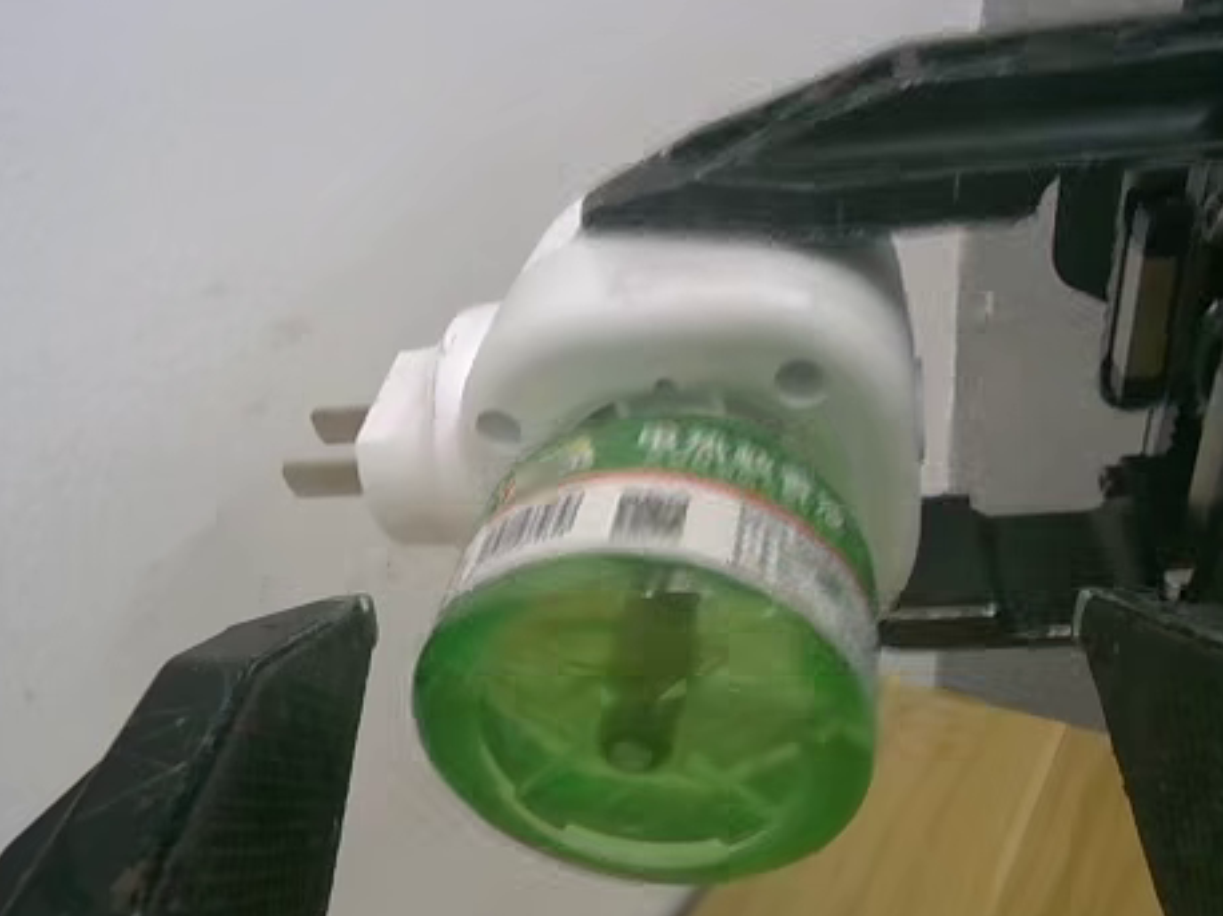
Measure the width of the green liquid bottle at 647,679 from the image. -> 40 mm
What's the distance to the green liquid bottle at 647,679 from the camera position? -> 91 mm
